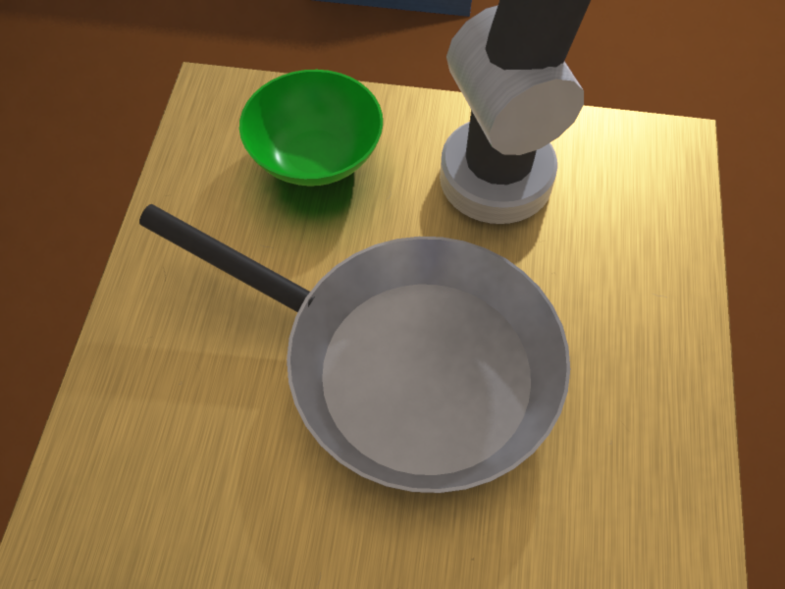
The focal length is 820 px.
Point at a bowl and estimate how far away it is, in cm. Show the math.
Location: (311, 127)
Opposite edges: (239, 127), (382, 127)
Apparent span = 382 - 239 = 143 px
Physical span: about 14.3 cm
Depth = focal length * physical span / apparent span = 820 * 14.3 / 143 = 82.0 cm
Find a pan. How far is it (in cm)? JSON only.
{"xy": [413, 356], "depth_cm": 73.9}
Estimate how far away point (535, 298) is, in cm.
73.0
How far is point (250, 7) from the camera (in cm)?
227.4
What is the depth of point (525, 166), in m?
0.784
